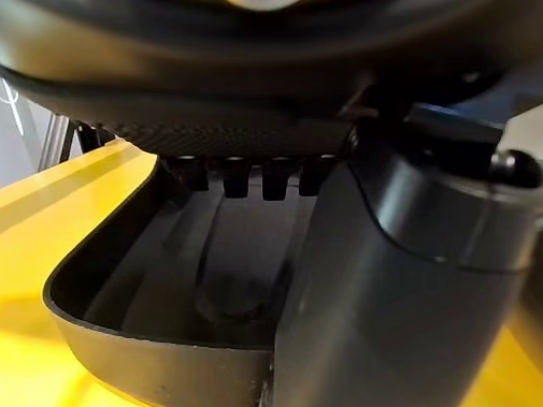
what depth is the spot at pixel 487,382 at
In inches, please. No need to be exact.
5 inches.

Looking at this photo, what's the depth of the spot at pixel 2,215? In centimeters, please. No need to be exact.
25 centimeters.

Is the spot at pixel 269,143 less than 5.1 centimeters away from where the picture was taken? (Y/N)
N.

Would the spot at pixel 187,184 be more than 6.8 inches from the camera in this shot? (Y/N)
N.

